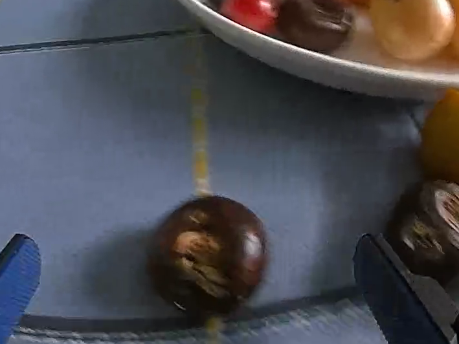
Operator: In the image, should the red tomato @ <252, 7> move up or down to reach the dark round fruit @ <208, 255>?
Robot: down
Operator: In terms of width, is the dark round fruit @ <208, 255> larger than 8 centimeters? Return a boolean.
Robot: false
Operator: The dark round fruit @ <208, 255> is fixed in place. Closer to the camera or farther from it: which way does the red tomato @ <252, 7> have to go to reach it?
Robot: closer
